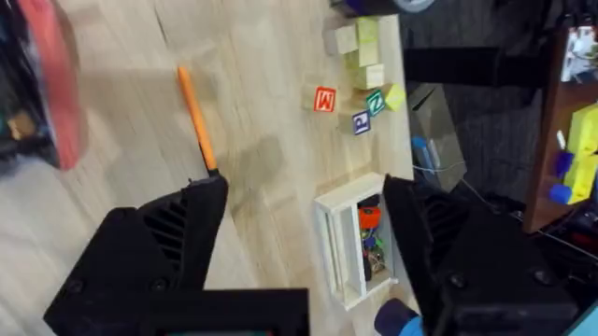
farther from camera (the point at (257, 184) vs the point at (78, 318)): point at (257, 184)
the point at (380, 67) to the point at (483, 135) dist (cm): 212.1
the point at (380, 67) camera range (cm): 44.9
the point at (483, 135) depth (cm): 226.6
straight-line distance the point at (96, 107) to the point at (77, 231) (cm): 12.4
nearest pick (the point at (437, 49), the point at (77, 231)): point at (77, 231)
